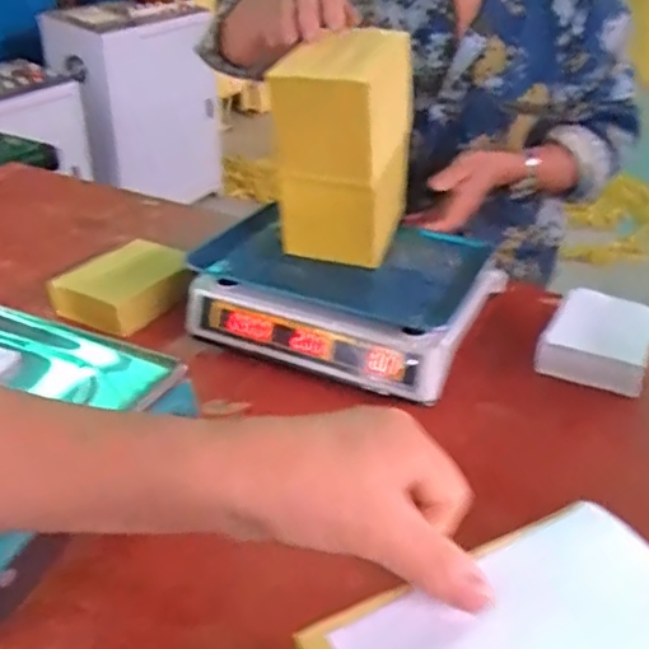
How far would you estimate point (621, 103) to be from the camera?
1026 millimetres

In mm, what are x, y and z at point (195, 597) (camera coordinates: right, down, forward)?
(-101, 214, 576)

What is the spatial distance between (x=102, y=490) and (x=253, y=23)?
823mm

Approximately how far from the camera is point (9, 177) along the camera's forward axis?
1.270 metres

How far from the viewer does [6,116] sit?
7.367 feet

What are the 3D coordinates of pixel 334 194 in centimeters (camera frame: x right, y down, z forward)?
(1.1, -15.3, 83.3)

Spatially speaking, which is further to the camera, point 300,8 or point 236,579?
point 300,8

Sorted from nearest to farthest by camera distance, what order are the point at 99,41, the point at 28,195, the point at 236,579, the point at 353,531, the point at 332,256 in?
the point at 353,531 < the point at 236,579 < the point at 332,256 < the point at 28,195 < the point at 99,41

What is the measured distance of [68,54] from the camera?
7.504ft

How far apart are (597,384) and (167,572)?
51.0 cm

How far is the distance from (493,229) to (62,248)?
68.3cm

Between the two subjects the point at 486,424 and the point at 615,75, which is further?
the point at 615,75

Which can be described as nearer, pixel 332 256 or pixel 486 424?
pixel 486 424

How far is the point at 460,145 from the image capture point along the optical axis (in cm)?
105.5

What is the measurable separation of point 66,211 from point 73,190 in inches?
1.62

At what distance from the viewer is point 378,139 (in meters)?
0.782

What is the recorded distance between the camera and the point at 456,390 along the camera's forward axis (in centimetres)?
80.2

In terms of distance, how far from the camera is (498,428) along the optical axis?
2.521ft

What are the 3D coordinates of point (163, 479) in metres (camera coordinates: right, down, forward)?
(-0.063, 0.061, 0.287)

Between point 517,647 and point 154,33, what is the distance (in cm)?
253.7

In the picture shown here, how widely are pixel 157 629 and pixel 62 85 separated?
2170 millimetres

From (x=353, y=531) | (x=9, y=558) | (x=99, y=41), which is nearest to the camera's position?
(x=353, y=531)

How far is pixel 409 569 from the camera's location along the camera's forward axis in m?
0.298
